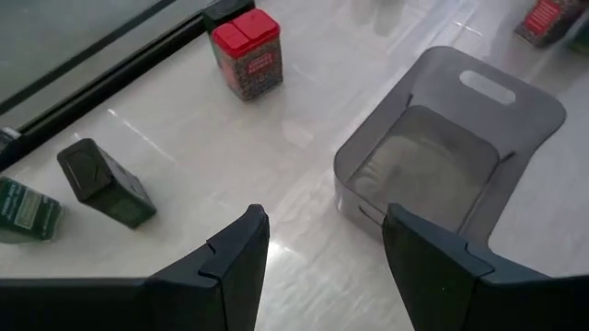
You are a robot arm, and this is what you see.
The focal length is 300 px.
In which direction, left or right, would the green-labelled jar located at <22, 211> travel across the frame if it were brought toward the middle?

right

Which direction of camera yaw, right or left, would bring the tilted dark tin located at <105, 184> closer to the middle of the image?

left

If the image were flipped top to bottom before planning, on which side, right or left, would the tilted dark tin located at <105, 184> appear?

left

